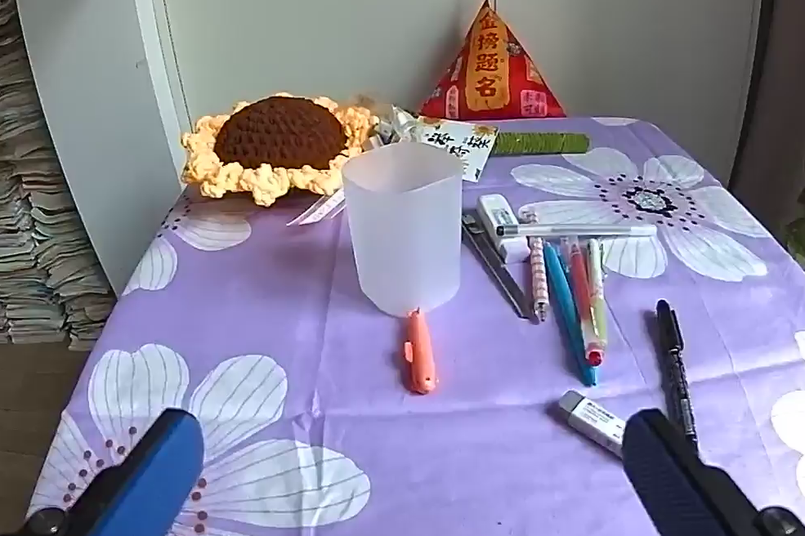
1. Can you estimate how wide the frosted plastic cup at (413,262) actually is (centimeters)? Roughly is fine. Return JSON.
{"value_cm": 7}
